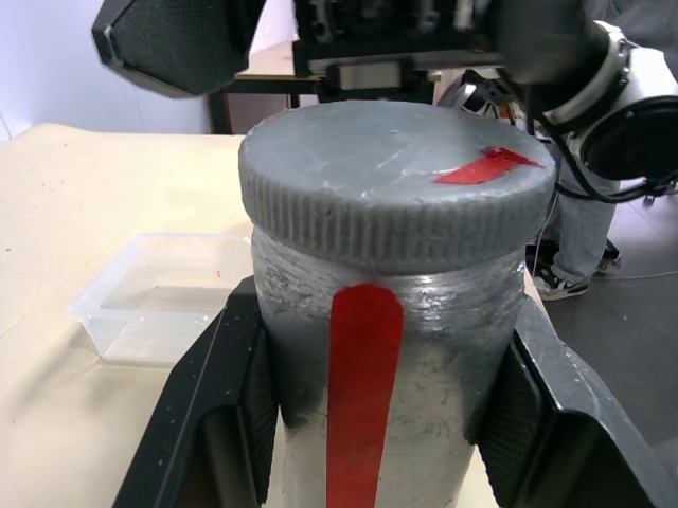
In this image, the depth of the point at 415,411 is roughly 64 millimetres.
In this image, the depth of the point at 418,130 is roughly 72 millimetres.
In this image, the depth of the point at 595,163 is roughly 277 millimetres.
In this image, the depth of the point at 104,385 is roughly 247 millimetres.
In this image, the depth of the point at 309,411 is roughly 70 millimetres.
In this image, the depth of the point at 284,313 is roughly 64 millimetres.
